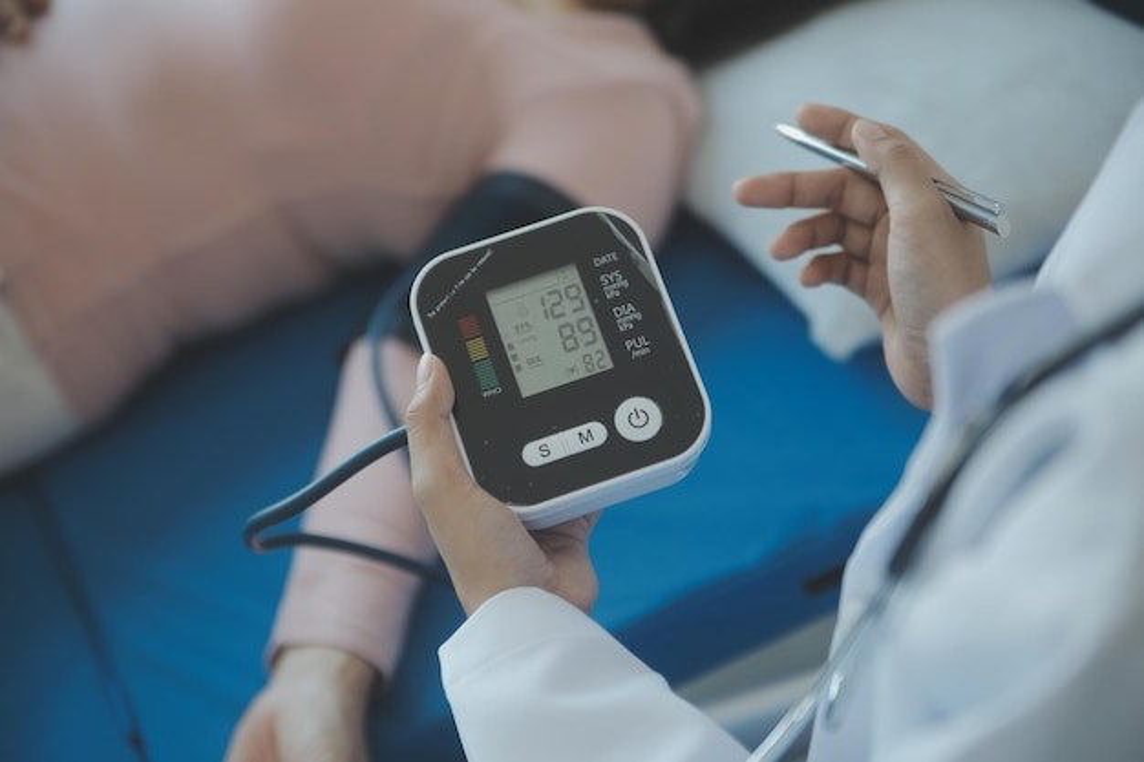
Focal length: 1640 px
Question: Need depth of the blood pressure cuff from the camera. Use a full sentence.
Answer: The camera sees the blood pressure cuff at a depth of 96.4cm.

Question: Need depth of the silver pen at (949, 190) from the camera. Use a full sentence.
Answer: The camera sees the silver pen at (949, 190) at a depth of 74.8cm.

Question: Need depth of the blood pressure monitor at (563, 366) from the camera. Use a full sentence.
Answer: The camera sees the blood pressure monitor at (563, 366) at a depth of 74.7cm.

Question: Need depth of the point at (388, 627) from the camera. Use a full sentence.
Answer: The camera sees the point at (388, 627) at a depth of 88.4cm.

